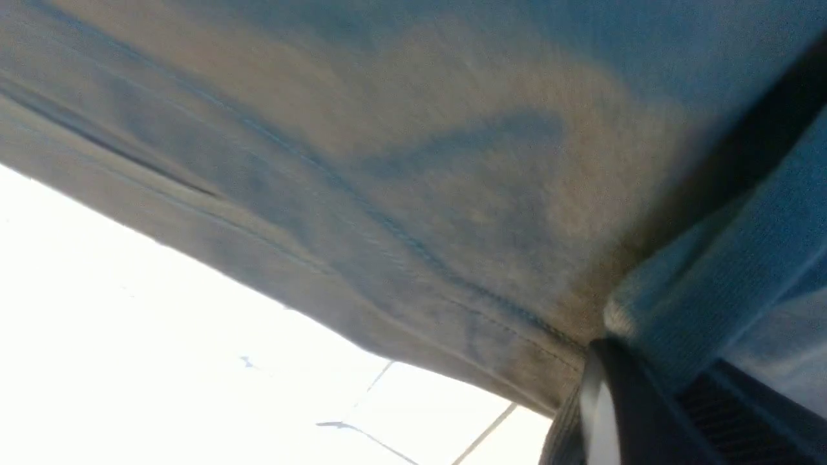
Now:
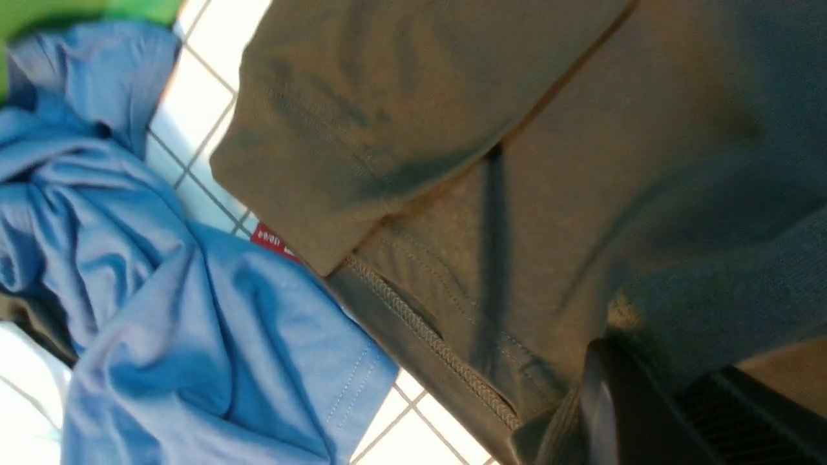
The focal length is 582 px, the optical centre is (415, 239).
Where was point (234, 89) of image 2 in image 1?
out of view
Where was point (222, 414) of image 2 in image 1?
out of view
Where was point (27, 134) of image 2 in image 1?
out of view
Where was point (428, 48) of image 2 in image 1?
out of view
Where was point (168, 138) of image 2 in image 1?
out of view
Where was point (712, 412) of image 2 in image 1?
on the gripper
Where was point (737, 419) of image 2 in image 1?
on the gripper
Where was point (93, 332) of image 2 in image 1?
out of view
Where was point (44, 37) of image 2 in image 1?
out of view
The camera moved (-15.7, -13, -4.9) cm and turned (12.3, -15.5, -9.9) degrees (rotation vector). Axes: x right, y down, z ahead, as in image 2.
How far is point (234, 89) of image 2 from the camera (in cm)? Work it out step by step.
Match in image 1: out of view, so can't triangulate
Depth ~ 27.7 cm
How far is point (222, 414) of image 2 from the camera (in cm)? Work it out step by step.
Match in image 1: out of view, so can't triangulate
Depth ~ 26.5 cm
